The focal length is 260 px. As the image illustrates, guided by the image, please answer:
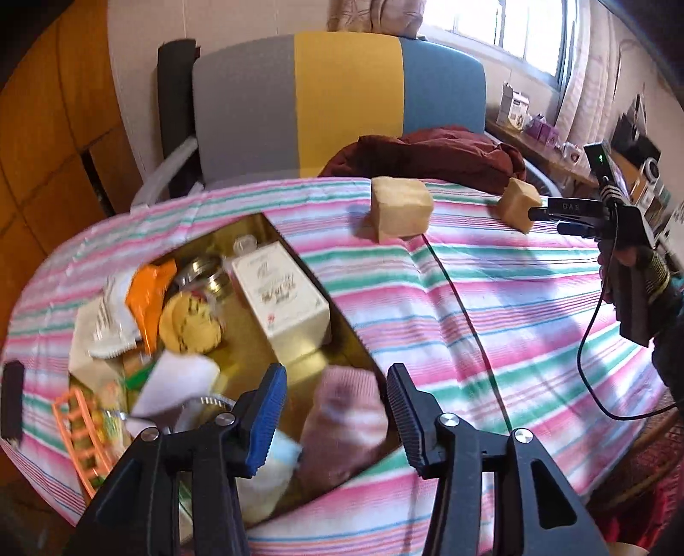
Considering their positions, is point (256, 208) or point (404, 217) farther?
point (256, 208)

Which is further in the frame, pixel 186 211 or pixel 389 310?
pixel 186 211

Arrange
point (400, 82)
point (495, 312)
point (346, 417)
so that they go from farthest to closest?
point (400, 82), point (495, 312), point (346, 417)

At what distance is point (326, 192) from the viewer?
0.399 meters

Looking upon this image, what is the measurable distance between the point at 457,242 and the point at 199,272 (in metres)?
0.330

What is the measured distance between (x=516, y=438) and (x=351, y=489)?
146 mm

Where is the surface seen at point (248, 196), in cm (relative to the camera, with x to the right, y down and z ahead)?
(-14.8, -17.3, 40.3)

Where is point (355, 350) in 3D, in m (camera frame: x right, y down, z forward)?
(0.014, 0.038, 0.192)

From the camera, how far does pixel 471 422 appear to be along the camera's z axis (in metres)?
0.188

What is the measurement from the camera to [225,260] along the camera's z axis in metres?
0.277

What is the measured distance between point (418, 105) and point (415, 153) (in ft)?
1.627

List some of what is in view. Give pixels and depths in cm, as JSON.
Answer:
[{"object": "cream box", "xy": [284, 295], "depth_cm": 20.3}, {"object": "orange wrapper", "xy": [150, 295], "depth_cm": 19.8}, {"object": "pink cloth", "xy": [346, 419], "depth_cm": 15.0}, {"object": "cookie", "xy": [190, 325], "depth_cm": 18.8}, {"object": "striped bench", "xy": [492, 308], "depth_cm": 26.1}, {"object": "gold-lined container", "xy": [299, 381], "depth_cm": 21.5}]

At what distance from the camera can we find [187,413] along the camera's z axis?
0.167 meters

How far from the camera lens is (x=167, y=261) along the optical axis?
25.3 cm

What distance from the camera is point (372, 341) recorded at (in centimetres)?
23.8

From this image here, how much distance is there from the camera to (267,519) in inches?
4.77

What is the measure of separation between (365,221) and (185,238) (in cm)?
26.5

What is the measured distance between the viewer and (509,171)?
1.234 feet
